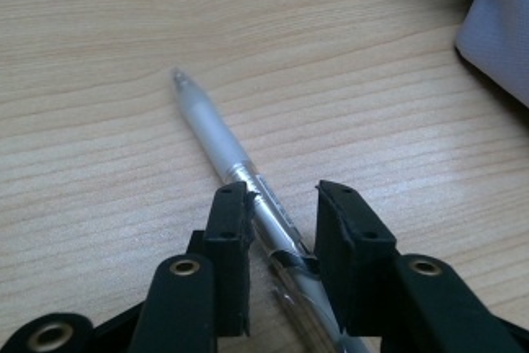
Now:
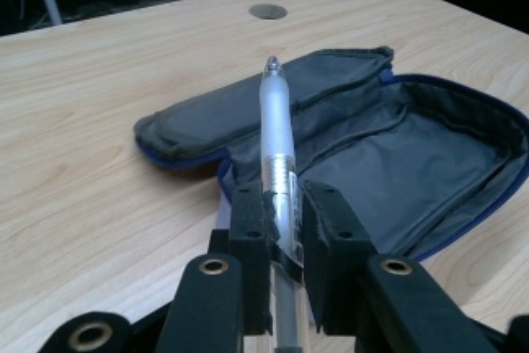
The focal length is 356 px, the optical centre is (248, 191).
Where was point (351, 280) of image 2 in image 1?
on the gripper
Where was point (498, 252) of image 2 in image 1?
out of view
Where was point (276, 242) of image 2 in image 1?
moved
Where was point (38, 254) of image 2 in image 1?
[218, 19]
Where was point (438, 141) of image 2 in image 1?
out of view
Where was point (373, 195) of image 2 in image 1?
out of view
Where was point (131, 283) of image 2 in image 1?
[333, 76]
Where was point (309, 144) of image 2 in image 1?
out of view
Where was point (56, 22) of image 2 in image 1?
out of view
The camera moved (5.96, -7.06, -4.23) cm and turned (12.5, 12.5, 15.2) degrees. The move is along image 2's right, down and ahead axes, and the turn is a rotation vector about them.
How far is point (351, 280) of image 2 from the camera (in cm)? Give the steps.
In image 1: it moves with the camera, so can't triangulate
Estimated depth ≈ 7.7 cm
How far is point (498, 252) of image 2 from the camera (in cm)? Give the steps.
In image 1: out of view, so can't triangulate
Estimated depth ≈ 22.6 cm
